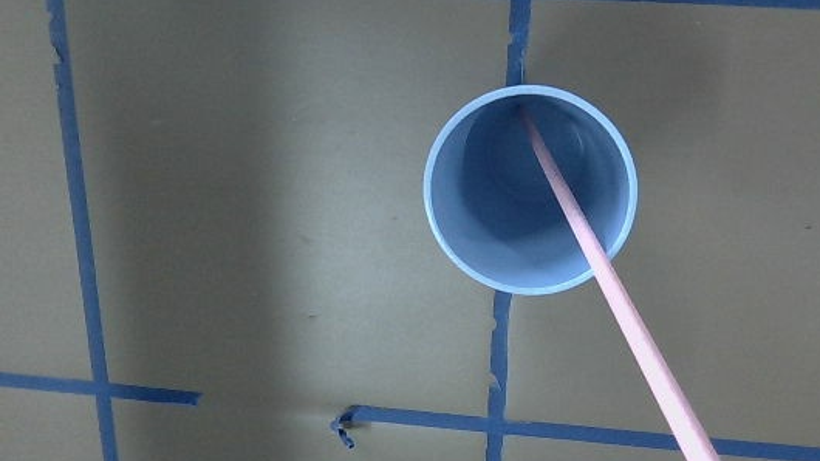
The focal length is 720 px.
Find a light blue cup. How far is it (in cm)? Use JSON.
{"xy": [492, 212], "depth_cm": 34.1}
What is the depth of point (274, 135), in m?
0.380
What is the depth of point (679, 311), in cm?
38.6
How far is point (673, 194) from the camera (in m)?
0.367
